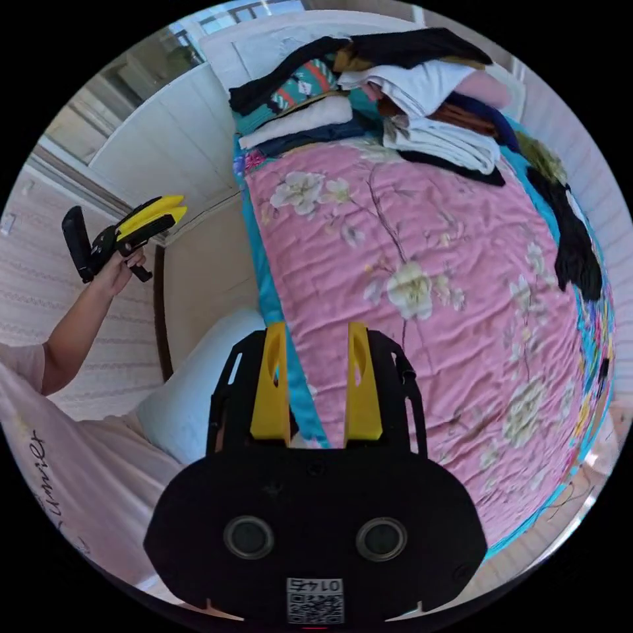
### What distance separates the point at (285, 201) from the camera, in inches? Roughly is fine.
14 inches

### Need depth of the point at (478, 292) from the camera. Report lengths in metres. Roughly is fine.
0.26 metres

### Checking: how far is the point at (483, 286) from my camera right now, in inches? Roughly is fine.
10 inches

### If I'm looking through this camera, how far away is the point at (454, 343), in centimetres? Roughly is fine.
25 centimetres

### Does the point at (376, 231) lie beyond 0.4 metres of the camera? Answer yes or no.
no

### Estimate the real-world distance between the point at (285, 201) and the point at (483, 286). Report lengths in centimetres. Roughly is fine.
43 centimetres

